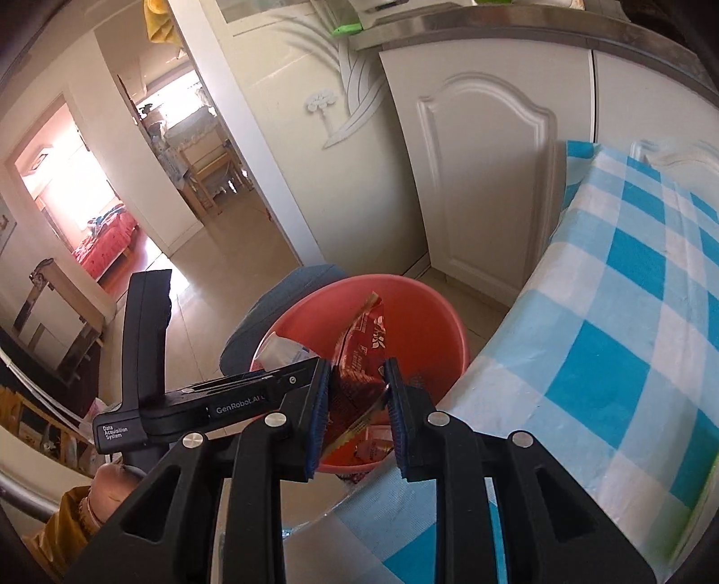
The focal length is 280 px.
depth reading for the spot at (515, 272): 22.5 inches
depth of the spot at (383, 79): 19.8 inches
the spot at (130, 325) depth from viewpoint: 4.6 inches
